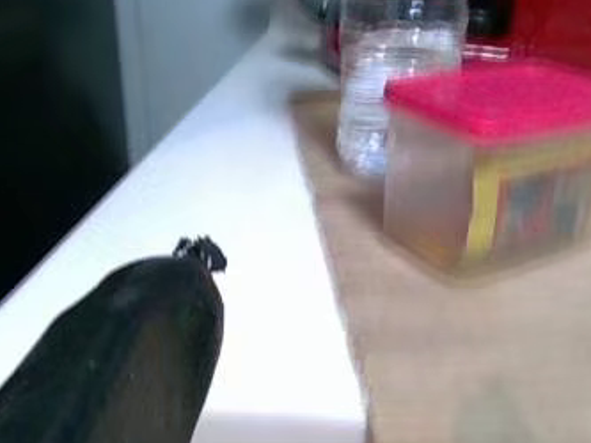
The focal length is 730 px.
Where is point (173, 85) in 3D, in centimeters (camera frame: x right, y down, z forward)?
(-13.3, -14.9, 80.9)

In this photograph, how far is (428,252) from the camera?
11.12 inches

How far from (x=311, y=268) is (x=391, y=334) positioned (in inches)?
2.25

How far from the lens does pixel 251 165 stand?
394 millimetres

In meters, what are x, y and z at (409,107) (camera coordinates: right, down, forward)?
(0.043, -0.043, 0.270)

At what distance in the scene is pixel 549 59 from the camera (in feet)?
1.656

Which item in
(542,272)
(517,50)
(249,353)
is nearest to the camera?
(249,353)

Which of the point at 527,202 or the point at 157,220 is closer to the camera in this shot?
the point at 527,202

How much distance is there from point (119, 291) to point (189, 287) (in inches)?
0.42

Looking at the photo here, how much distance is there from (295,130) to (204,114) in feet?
0.207

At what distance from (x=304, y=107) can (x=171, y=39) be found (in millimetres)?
348

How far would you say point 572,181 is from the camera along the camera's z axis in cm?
28.4

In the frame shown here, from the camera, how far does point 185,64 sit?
79.7cm

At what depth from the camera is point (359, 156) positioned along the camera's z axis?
37.1cm

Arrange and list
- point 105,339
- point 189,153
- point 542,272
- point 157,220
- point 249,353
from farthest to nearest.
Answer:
point 189,153 → point 157,220 → point 542,272 → point 249,353 → point 105,339

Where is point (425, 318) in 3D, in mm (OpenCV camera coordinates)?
(47, 35, 257)

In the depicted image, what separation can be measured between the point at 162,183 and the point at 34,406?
312mm

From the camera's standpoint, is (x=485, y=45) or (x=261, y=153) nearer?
(x=261, y=153)

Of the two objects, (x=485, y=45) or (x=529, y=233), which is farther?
(x=485, y=45)

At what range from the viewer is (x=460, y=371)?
0.752ft

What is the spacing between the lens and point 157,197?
14.03 inches

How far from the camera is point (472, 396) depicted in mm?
219

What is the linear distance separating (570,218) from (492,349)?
88 mm
